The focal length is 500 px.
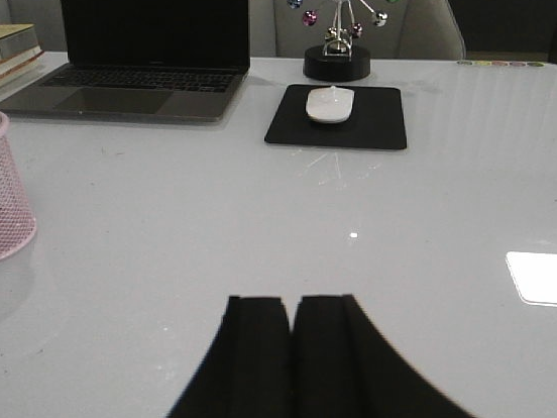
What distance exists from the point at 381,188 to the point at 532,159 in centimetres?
18.0

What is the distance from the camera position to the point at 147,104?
26.03 inches

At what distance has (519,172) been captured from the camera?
20.09 inches

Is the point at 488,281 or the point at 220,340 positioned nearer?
the point at 220,340

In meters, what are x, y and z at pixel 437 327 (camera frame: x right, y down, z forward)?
(0.106, 0.079, 0.333)

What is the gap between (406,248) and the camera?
405 millimetres

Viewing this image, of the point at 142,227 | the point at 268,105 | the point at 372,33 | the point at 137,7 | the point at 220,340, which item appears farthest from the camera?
the point at 372,33

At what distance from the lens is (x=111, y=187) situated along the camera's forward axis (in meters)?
0.495

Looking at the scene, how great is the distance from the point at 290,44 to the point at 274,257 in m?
0.740

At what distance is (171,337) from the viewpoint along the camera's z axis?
0.329 metres

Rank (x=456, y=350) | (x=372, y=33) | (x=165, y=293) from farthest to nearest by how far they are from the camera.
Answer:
(x=372, y=33) → (x=165, y=293) → (x=456, y=350)

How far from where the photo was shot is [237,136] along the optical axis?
59.3 centimetres

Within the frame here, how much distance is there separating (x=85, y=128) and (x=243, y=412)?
1.978ft

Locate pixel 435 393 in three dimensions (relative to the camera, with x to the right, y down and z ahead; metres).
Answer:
(0.025, 0.029, 0.079)

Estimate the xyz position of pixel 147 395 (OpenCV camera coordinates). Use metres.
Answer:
(-0.076, 0.108, 0.293)

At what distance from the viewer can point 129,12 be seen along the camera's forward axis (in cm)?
78.2

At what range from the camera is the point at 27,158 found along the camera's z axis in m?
0.551

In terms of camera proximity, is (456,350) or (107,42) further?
(107,42)

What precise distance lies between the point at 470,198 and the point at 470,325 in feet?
0.553

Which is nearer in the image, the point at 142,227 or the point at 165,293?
the point at 165,293

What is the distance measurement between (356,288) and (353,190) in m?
0.142

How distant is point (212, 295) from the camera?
1.189ft

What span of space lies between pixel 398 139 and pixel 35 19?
38.43 inches
